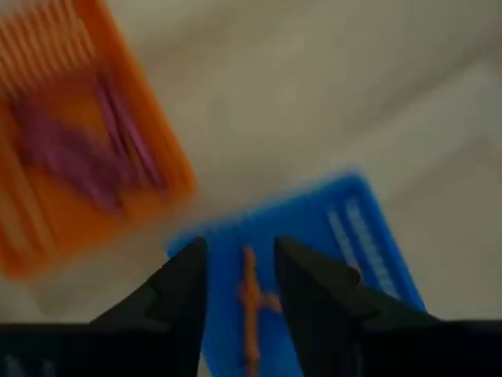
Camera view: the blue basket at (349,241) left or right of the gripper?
right
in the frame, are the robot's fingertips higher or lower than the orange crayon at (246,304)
higher
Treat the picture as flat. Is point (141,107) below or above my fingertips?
above
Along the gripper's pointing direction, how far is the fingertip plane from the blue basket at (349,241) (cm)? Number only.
8.3
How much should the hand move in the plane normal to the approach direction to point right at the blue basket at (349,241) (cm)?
7.0 to the right, 4.1 down
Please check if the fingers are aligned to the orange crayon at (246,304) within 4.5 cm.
no
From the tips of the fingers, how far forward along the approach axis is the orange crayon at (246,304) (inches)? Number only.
3.3
